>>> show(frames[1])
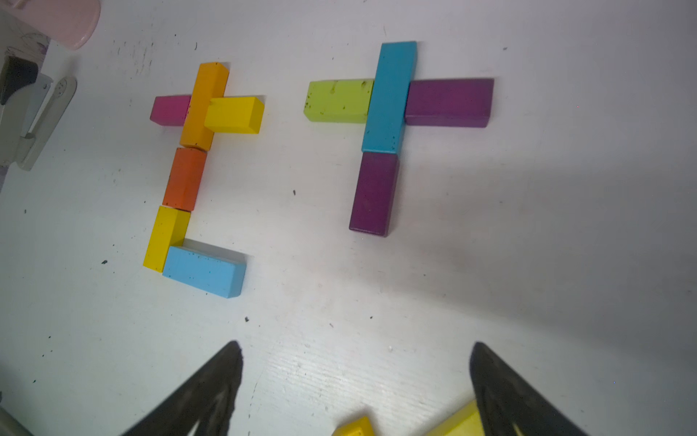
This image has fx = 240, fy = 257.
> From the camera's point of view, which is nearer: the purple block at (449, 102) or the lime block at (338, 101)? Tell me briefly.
Going with the purple block.
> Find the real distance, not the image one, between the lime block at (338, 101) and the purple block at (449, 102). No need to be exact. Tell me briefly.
Roughly 3 inches.
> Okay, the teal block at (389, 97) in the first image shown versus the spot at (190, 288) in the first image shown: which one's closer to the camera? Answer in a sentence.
The nearer one is the teal block at (389, 97) in the first image shown.
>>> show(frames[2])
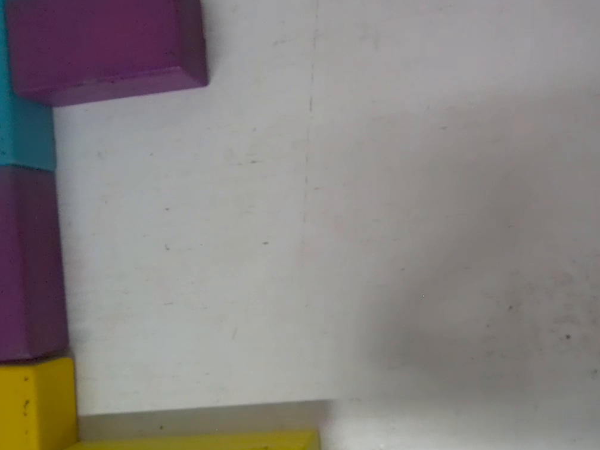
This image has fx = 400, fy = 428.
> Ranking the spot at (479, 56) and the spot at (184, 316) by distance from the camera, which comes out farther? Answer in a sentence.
It's the spot at (184, 316).
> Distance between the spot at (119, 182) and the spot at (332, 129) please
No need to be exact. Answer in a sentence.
They're about 3 inches apart.
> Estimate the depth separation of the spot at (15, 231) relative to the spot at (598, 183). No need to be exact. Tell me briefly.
2 inches more distance.
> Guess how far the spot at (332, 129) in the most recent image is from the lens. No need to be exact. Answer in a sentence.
I'd estimate 5 inches.
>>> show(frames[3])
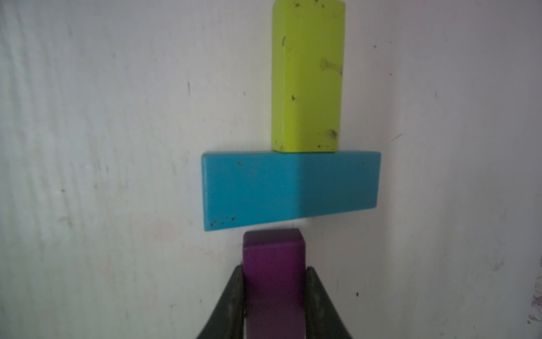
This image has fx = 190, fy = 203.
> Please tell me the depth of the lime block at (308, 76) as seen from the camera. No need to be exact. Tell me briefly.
3 inches.
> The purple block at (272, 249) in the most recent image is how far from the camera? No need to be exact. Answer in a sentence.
The camera is 3 inches from the purple block at (272, 249) in the most recent image.
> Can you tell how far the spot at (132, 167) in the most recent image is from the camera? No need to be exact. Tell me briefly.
Close to 3 inches.
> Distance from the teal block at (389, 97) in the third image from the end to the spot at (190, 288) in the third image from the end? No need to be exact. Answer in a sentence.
That's roughly 10 inches.
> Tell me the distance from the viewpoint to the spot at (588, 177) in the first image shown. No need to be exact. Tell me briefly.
6 inches.
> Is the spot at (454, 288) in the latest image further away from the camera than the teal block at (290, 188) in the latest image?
yes
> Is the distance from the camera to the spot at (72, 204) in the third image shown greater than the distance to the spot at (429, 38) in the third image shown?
no
